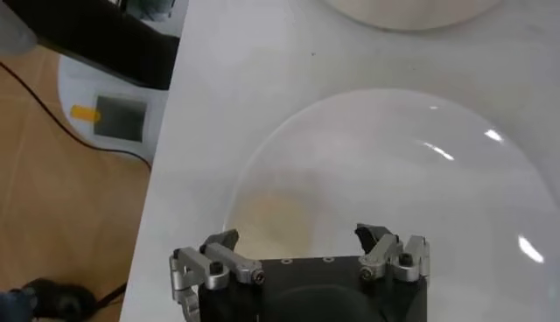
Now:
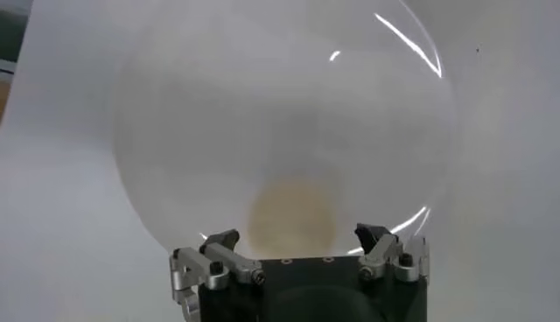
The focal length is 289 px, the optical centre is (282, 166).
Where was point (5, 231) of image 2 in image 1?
out of view
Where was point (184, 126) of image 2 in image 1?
[279, 253]
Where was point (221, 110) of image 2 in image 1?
[312, 237]
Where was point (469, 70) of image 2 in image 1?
out of view
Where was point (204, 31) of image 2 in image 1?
[295, 167]
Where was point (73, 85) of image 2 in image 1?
[185, 217]
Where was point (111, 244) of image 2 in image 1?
out of view
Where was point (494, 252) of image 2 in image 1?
out of view
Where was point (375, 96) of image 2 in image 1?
[465, 215]
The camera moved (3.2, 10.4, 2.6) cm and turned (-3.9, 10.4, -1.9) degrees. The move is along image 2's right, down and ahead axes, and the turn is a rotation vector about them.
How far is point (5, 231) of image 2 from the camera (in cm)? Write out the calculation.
Match in image 1: out of view, so can't triangulate
Depth by eye ~ 24.9 cm
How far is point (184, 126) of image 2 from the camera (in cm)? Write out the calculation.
Match in image 1: (279, 253)
Lens distortion: small
With the camera's turn undone = (279, 253) rotated by (3.9, -10.4, 1.9) degrees = (224, 232)
Disparity in y = 232 - 126 = 106 px
Pixels from centre = 232 - 166 = 66 px
Depth = (focal length * move down - pixels from centre * move ahead) / disparity = (289 * 10.4 - 66 * 2.6) / 106 = (3005.6 - 171.6) / 106 = 2834 / 106 = 26.7 cm
